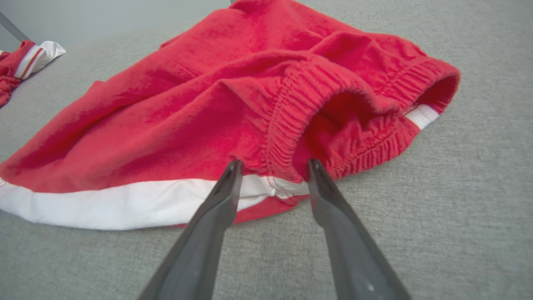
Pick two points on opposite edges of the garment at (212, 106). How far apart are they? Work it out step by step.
True size: about 12.9 cm
Edges: (178, 36), (266, 215)
Size in the image = sqrt((266 - 178)^2 + (215 - 36)^2) = 199 px
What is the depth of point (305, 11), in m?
0.141
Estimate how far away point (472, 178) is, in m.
0.112
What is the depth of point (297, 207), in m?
0.123
